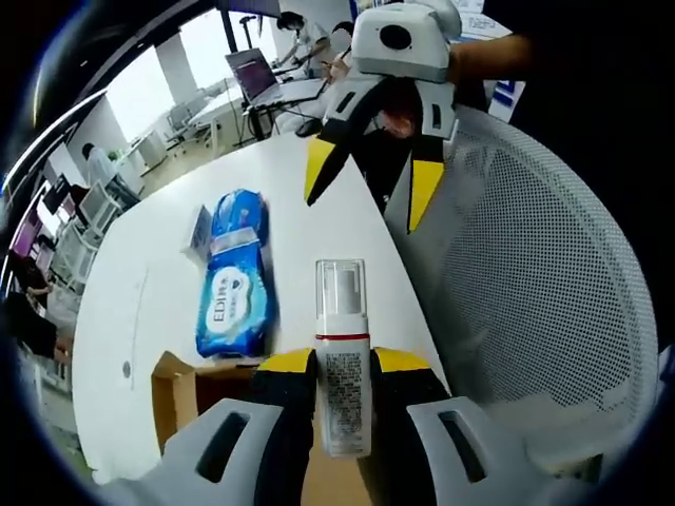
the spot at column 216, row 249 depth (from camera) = 33.8 cm
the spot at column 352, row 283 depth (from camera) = 11.8 cm
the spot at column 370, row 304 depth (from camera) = 29.5 cm
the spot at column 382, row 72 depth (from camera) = 13.5 cm
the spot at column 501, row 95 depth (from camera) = 91.0 cm
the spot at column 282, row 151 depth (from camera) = 58.0 cm
